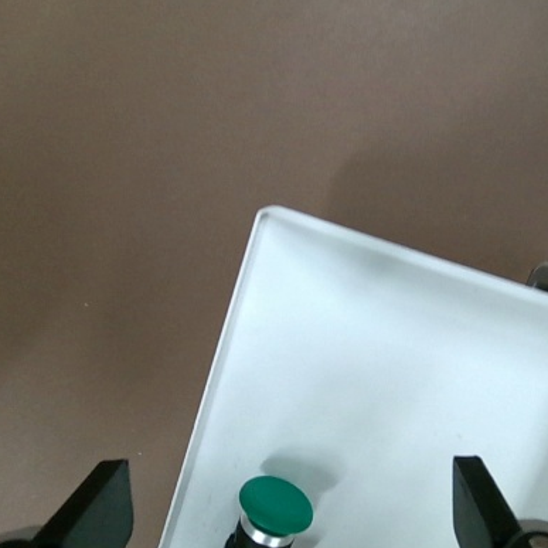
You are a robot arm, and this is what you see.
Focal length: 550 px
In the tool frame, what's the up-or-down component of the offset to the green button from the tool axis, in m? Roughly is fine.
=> 0.07 down
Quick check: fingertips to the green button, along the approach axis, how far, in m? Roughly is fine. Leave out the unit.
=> 0.10
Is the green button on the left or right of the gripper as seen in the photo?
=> left
